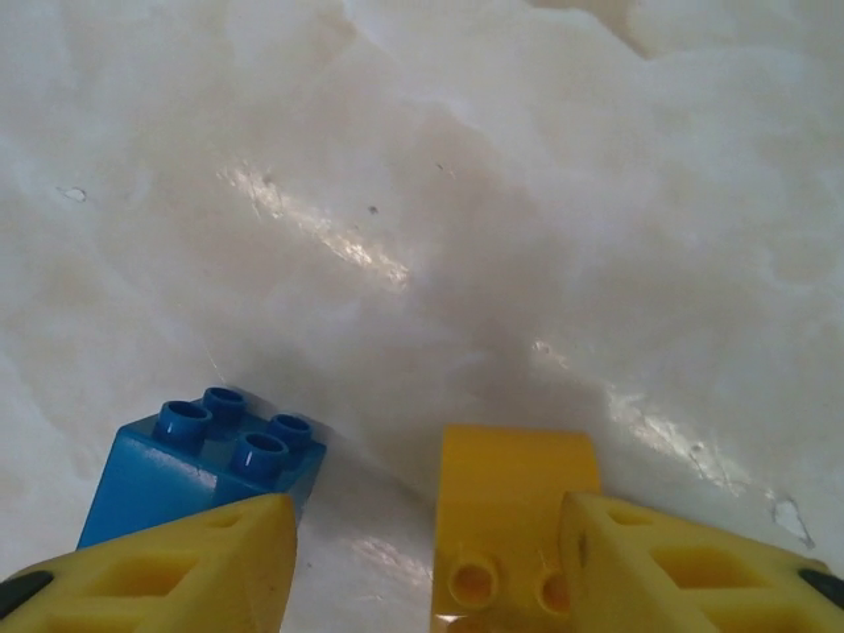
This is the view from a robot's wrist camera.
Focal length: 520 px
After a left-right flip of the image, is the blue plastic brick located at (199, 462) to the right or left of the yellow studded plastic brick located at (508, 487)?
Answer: right
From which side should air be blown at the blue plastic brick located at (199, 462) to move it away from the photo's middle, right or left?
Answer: right
